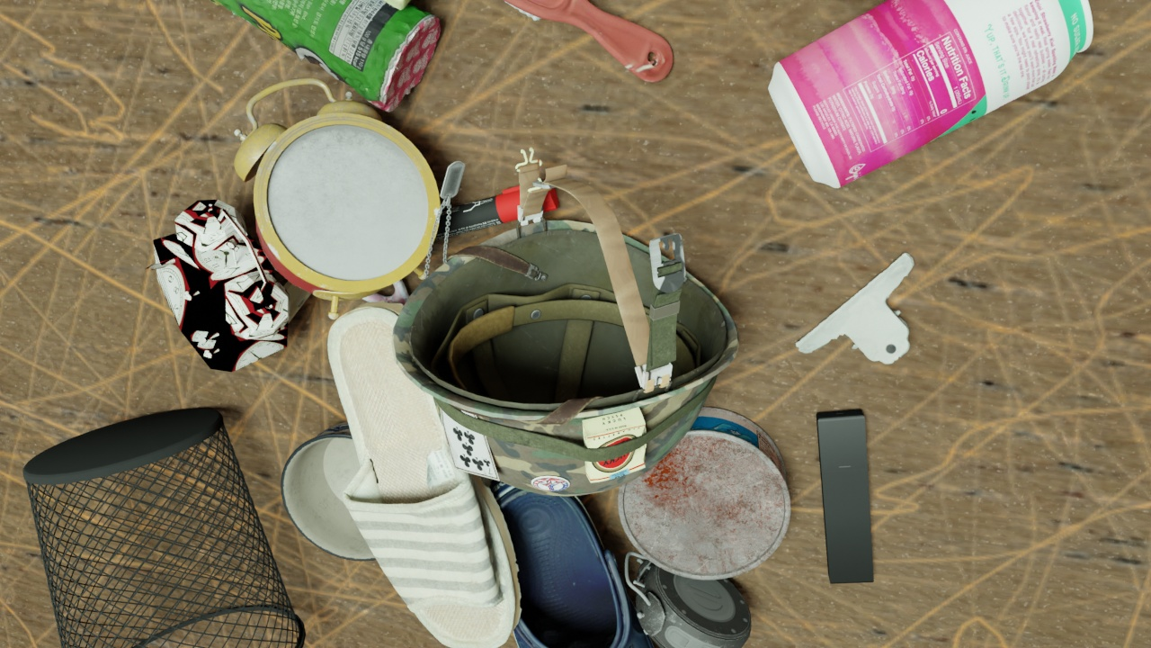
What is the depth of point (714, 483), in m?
0.625
